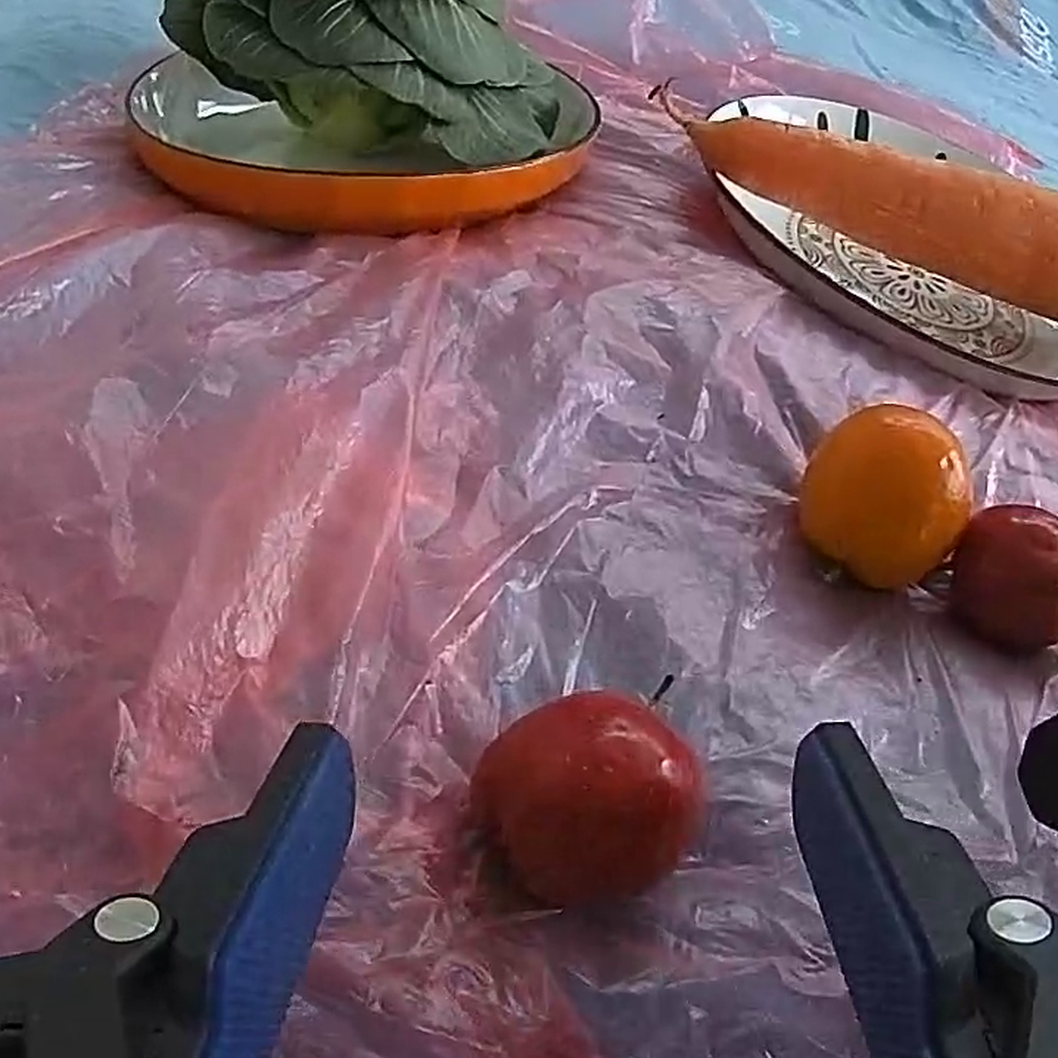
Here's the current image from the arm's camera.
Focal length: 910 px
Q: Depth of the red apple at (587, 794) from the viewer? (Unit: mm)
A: 118 mm.
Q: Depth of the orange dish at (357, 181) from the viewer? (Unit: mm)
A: 239 mm.
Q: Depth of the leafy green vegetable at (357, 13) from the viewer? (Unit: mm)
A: 242 mm.
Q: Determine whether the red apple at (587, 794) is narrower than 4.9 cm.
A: Yes.
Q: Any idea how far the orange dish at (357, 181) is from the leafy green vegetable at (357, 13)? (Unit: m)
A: 0.059 m.
